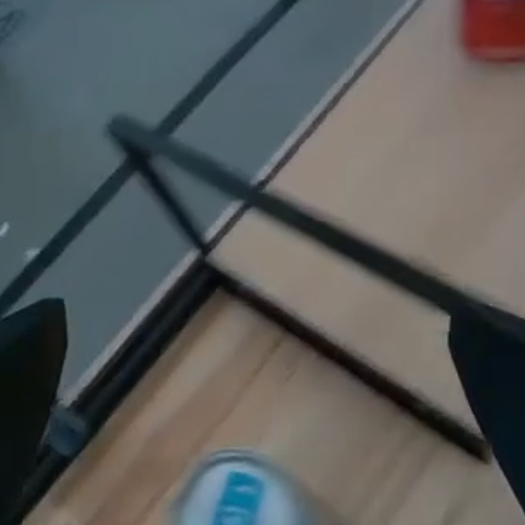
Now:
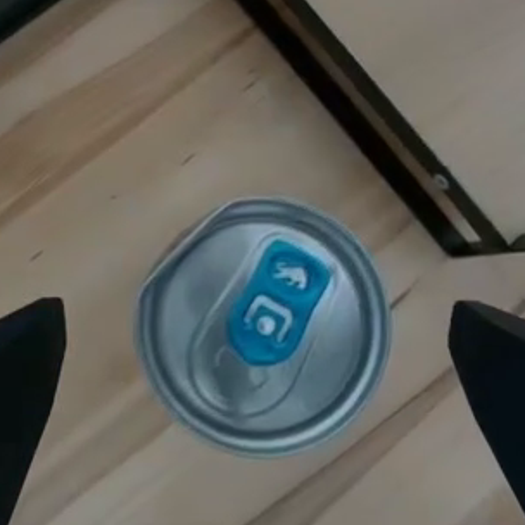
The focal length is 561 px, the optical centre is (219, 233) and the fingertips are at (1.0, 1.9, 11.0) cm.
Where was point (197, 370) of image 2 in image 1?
out of view
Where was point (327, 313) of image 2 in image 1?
[267, 508]
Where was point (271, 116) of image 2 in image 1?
[311, 391]
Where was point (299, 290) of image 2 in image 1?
[249, 497]
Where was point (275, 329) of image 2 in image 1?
[240, 522]
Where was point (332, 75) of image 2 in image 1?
[346, 351]
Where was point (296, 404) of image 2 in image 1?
out of view
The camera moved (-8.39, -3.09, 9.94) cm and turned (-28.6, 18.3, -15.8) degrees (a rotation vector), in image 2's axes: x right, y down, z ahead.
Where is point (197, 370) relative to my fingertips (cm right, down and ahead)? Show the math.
In image 1: out of view, so can't triangulate
Depth ≈ 11.2 cm
Right of the camera = (x - centre x) × depth / focal length = (197 - 219) × 11.2 / 561 = -0.4 cm
Down from the camera = (y - centre y) × depth / focal length = (370 - 233) × 11.2 / 561 = 2.7 cm
From the fingertips = (right, down, depth) - fingertips = (-0.4, 2.7, 11.2) - (1.0, 1.9, 11.0) = (-1.4, 0.8, 0.2) cm
If I closed now, would that point be between the fingertips? yes
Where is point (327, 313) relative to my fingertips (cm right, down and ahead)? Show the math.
In image 1: (267, 508)
Lens distortion: small
With the camera's turn undone = (267, 508) rotated by (28.6, -18.3, 15.8) degrees = (53, 192)
Shift in x = 53 - 327 = -274 px
Pixels from centre = 53 - 219 = -166 px
Depth = (focal length × move right - pixels from centre × move ahead) / shift = (561 × (-8.39) - (-166) × 9.94) / (-274) = (-4706.79 - (-1650.04)) / (-274) = -3056.75 / (-274) = 11.2 cm
Right of the camera = (x - centre x) × depth / focal length = (327 - 219) × 11.2 / 561 = 2.2 cm
Down from the camera = (y - centre y) × depth / focal length = (313 - 233) × 11.2 / 561 = 1.6 cm
From the fingertips = (right, down, depth) - fingertips = (2.2, 1.6, 11.2) - (1.0, 1.9, 11.0) = (1.2, -0.3, 0.2) cm
If I closed now, would that point be between the fingertips? yes
